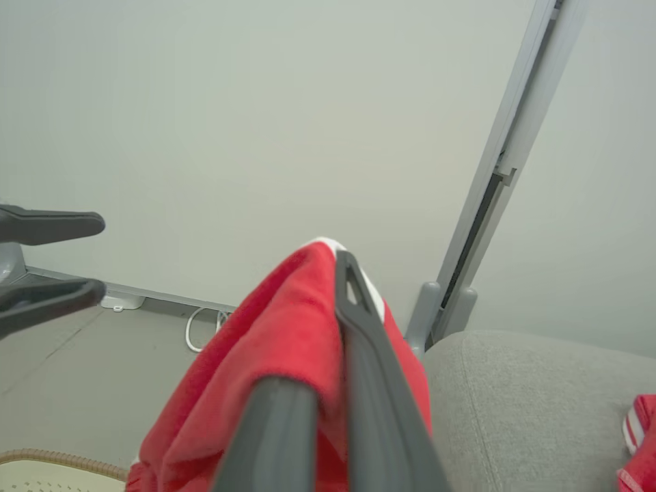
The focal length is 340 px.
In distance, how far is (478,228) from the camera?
644mm

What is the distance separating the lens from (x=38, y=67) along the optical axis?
57.9 centimetres

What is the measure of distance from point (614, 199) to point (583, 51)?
0.267 meters

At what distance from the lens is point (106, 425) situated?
569 millimetres

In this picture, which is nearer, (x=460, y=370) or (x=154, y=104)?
(x=460, y=370)

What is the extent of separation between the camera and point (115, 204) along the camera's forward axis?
0.685 m

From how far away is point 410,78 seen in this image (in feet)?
1.748

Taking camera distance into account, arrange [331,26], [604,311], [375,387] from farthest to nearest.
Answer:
1. [604,311]
2. [331,26]
3. [375,387]

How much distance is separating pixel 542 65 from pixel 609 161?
0.683 ft

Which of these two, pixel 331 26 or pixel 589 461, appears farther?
pixel 331 26

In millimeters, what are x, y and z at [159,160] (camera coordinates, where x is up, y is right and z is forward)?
(163, -320, 634)

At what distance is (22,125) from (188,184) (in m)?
0.339

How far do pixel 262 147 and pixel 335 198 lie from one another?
0.162m

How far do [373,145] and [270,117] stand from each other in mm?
186

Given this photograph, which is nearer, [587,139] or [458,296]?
[587,139]

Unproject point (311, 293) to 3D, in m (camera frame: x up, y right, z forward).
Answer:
(-0.011, -0.004, 0.078)

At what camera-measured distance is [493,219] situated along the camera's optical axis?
624 mm

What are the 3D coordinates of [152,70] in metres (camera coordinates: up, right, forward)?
(0.302, -0.301, 0.565)

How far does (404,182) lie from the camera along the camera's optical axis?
609 millimetres

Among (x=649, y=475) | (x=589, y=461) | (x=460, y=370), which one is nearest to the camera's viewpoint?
(x=649, y=475)

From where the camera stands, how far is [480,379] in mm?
344

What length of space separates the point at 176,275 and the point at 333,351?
765 mm

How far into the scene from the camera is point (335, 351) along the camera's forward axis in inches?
2.70
